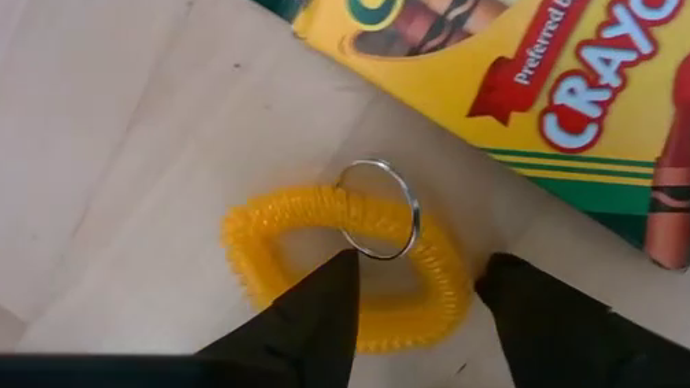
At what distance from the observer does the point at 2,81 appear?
0.372 ft

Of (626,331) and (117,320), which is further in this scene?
(117,320)

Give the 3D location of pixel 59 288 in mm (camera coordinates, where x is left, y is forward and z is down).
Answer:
(75, 124, 25)

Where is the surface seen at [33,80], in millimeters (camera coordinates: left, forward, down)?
(74, 112, -27)

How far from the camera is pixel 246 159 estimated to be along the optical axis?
0.10m

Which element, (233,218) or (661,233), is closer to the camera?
(661,233)

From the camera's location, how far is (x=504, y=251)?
9.5 cm

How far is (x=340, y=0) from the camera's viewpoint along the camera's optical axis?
0.09 metres

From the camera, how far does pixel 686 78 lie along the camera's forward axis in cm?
7.8

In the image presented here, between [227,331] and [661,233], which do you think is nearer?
[661,233]

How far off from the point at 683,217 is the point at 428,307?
5.6cm

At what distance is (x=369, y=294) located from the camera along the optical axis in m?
0.10

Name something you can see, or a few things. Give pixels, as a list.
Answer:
- metal ring (379, 210)

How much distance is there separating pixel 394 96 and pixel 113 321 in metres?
0.10

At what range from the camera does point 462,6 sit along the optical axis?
0.09 metres

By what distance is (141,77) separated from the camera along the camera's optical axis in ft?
0.35

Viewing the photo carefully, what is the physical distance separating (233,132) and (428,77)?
46mm

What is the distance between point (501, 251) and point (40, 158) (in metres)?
0.11
